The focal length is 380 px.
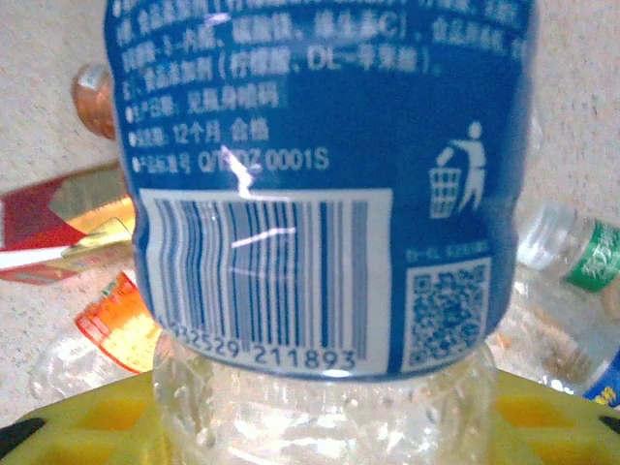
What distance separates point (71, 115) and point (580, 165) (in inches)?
17.01

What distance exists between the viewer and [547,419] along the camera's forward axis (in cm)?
6.9

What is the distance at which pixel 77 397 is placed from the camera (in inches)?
2.75

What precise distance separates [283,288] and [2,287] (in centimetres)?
36.9

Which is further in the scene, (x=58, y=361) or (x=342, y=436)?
(x=58, y=361)

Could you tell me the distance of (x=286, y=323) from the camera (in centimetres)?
5.6

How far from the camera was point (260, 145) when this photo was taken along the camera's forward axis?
5.4 cm

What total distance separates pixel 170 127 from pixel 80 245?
23.7 cm

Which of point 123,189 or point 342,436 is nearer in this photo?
point 342,436

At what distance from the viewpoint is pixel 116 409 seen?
7.1 centimetres

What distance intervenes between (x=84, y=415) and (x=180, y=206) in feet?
0.137

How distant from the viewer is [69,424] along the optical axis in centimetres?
6.2

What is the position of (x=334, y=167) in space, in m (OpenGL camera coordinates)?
(0.003, 0.010, -0.054)

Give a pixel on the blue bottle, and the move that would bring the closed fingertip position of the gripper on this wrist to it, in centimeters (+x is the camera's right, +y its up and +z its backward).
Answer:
[321,194], offset (0.0, 4.1, 3.9)

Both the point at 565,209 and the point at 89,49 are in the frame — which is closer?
the point at 565,209

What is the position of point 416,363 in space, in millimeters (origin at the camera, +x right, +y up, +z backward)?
(17, -21, -61)

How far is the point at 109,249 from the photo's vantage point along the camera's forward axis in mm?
263

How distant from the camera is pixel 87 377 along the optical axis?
0.749ft
